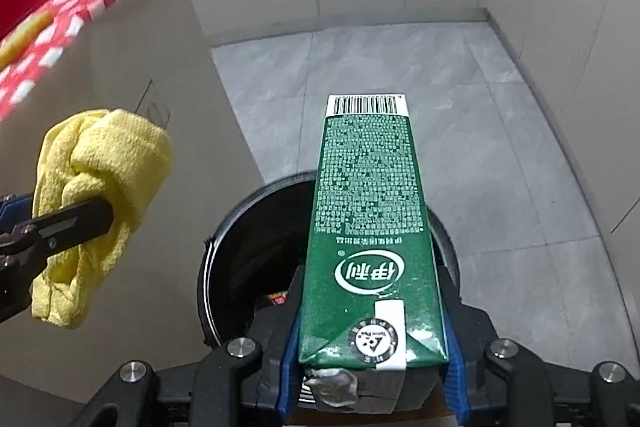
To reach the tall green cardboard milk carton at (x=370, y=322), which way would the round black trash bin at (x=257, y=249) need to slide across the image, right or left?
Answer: Right.
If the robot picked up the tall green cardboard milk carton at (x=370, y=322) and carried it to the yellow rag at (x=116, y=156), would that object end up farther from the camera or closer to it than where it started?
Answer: Farther.
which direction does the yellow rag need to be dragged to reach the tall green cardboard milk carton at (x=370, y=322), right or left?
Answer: Right.
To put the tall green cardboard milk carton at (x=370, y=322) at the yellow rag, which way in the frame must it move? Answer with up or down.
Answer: Up.
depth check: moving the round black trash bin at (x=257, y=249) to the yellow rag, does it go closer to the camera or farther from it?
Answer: Closer.
